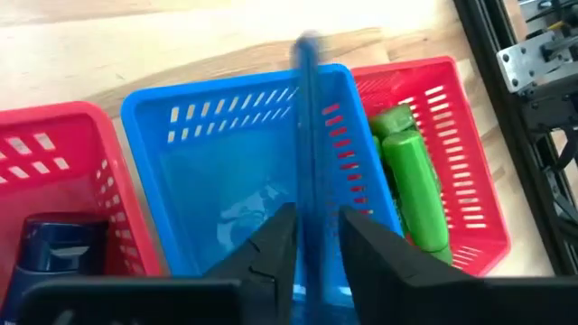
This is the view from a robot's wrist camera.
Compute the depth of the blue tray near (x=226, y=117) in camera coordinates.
It's roughly 166mm from the lens.
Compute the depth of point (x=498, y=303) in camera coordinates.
It's roughly 35mm from the lens.
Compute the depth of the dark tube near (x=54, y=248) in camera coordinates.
It's roughly 115mm from the lens.
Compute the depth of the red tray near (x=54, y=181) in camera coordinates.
It's roughly 141mm from the lens.
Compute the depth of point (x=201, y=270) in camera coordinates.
It's roughly 171mm from the lens.
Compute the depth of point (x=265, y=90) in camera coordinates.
It's roughly 153mm from the lens.
